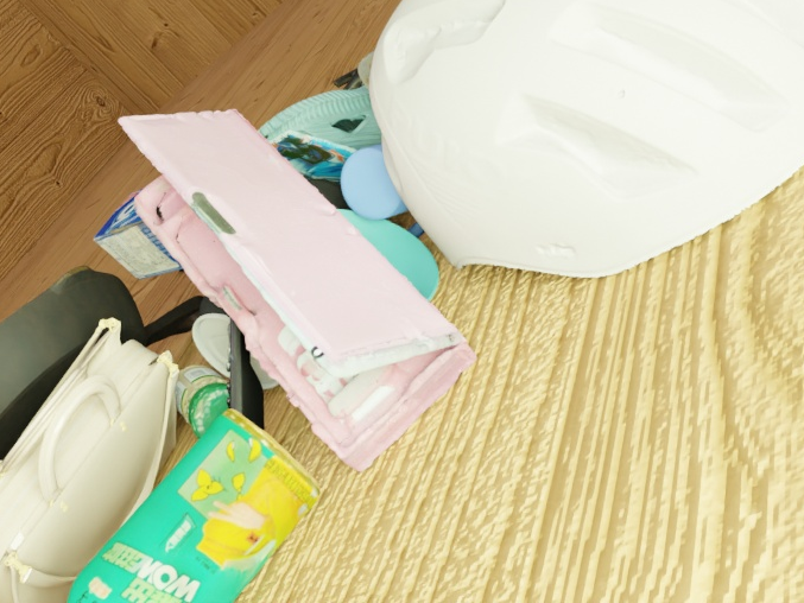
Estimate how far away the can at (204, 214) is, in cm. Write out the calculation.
Edges: (193, 196), (346, 381)
Physical size ~ 17.0 cm
Apparent size = sqrt((346 - 193)**2 + (381 - 196)**2) = 240 px
Focal length ~ 1090 px
Depth = focal length * physical size / apparent size = 1090 * 17.0 / 240 = 77.2 cm
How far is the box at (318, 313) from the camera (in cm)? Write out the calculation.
Edges: (124, 116), (416, 420)
Physical size ~ 23.0 cm
Apparent size = sqrt((416 - 124)**2 + (420 - 116)**2) = 422 px
Depth = focal length * physical size / apparent size = 1090 * 23.0 / 422 = 59.4 cm
